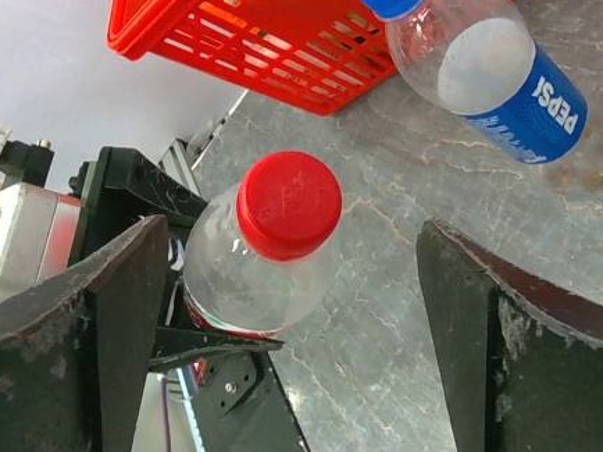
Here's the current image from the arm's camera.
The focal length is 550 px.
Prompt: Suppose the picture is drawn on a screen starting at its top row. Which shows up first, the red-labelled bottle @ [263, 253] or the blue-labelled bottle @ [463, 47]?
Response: The blue-labelled bottle

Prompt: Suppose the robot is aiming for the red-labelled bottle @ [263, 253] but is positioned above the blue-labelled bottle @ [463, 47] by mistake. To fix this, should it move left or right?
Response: Left

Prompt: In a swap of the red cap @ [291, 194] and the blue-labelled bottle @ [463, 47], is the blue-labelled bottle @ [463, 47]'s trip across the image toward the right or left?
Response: Left

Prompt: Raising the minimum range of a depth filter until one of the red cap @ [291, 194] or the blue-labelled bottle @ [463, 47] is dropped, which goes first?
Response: The red cap

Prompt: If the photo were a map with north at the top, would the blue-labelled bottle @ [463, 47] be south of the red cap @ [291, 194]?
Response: No

